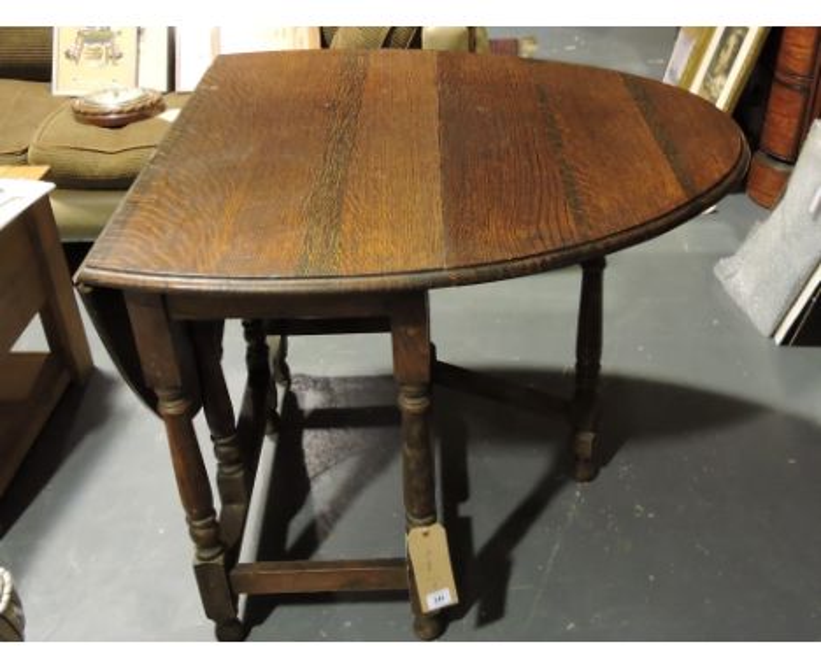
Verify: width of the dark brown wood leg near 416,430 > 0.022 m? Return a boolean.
True
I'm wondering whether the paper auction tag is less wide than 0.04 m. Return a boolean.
False
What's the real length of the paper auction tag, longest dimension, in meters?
Roughly 0.15 m.
